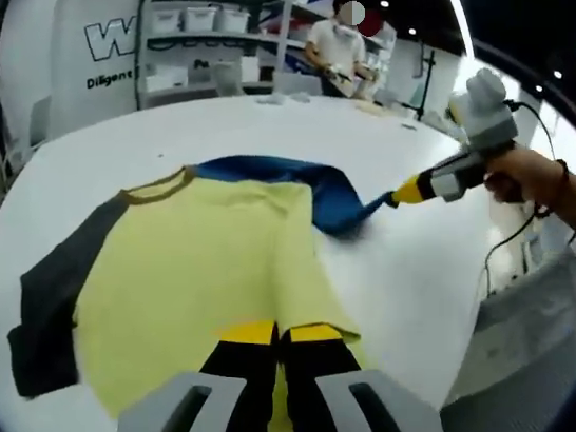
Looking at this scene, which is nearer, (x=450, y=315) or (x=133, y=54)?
(x=450, y=315)

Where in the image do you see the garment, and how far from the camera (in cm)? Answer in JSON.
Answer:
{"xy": [198, 270], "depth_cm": 20.8}

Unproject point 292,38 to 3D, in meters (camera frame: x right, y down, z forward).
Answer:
(0.100, -2.438, 2.370)

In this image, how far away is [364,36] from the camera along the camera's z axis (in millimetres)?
2841

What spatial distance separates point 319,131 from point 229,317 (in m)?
0.612

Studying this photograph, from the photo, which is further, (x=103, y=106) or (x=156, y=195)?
(x=103, y=106)

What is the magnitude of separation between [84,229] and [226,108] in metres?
0.726

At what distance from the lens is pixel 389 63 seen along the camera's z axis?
12.683 ft

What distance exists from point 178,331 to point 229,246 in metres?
0.111

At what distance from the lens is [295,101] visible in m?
1.055

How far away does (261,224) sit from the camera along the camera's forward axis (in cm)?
27.6

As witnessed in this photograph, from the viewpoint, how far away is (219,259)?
8.85 inches

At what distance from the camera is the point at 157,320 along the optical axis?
0.156 meters

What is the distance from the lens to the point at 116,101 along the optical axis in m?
1.624

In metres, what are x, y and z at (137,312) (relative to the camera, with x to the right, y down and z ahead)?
(-0.135, 0.088, 0.156)

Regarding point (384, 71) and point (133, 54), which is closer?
point (133, 54)

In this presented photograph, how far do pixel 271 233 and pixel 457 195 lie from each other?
0.215m

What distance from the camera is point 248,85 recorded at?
2.055 m
